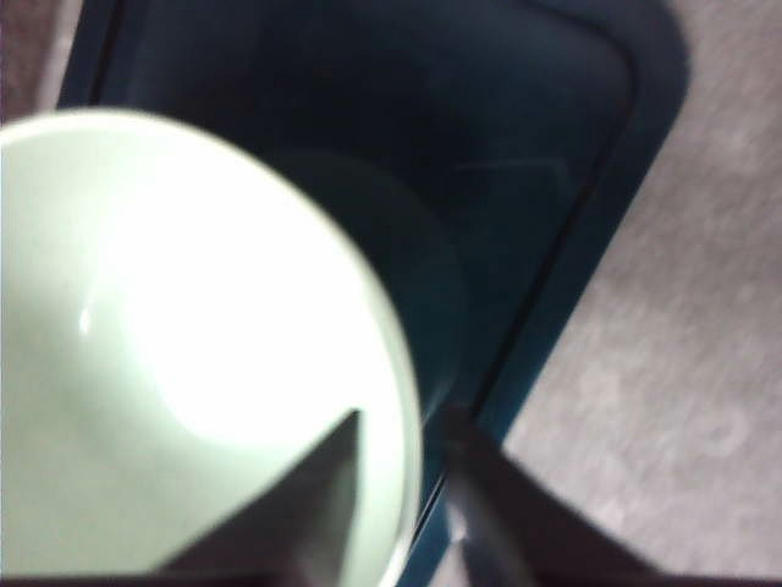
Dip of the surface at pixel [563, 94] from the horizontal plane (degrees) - 2 deg
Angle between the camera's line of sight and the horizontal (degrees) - 74 deg
